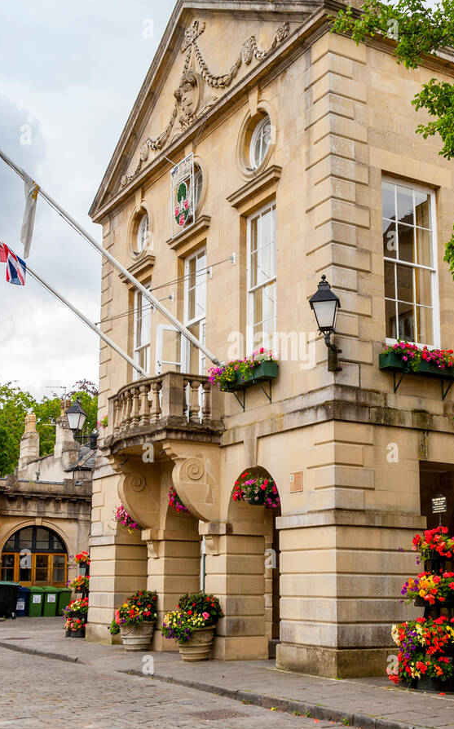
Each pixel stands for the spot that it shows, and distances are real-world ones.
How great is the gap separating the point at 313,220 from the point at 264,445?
3.89m

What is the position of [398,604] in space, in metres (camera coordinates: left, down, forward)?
(-2.64, 3.69, 14.21)

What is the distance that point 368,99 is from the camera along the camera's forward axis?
1589 centimetres

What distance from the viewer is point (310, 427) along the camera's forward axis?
14.7 meters

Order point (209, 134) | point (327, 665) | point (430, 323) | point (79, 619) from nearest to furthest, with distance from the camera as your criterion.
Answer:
point (327, 665), point (430, 323), point (209, 134), point (79, 619)

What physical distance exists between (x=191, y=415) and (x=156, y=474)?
285cm

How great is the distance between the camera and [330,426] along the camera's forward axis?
559 inches

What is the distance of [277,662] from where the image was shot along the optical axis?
1499 centimetres

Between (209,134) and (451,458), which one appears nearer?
(451,458)

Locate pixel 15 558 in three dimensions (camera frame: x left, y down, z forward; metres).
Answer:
(9.46, 8.66, 42.12)

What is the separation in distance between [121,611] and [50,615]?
21757 mm

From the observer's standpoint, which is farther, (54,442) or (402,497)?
(54,442)

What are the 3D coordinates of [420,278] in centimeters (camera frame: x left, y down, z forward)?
(-339, -151, 1633)

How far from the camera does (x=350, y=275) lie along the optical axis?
49.0ft

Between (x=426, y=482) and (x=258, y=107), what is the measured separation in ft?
27.1

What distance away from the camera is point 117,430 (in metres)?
18.6

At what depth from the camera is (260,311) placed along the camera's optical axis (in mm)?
17392

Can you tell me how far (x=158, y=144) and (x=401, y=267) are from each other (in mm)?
8039

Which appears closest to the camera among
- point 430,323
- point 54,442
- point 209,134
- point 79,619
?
point 430,323

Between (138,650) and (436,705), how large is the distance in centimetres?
978

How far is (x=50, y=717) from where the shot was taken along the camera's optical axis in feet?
36.0

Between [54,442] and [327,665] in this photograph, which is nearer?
[327,665]

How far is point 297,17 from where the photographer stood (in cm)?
1660
